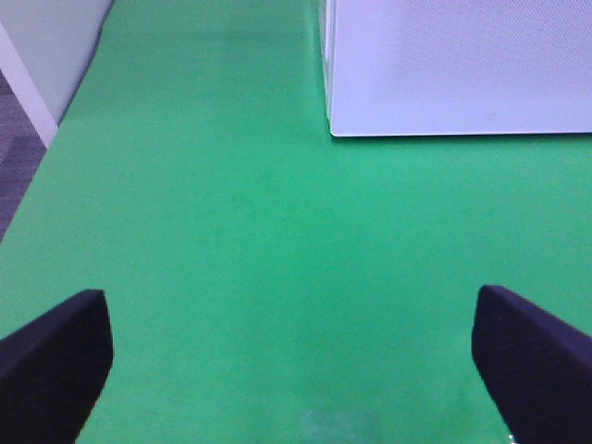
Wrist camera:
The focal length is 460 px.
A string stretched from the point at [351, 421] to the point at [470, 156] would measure 11.7 inches.
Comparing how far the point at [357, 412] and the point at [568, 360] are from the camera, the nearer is the point at [568, 360].
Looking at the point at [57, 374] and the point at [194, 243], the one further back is the point at [194, 243].
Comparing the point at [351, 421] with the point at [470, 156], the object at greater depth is the point at [470, 156].
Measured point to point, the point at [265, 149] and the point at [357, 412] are 11.3 inches apart.
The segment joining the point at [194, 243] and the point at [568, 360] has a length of 14.9 inches.
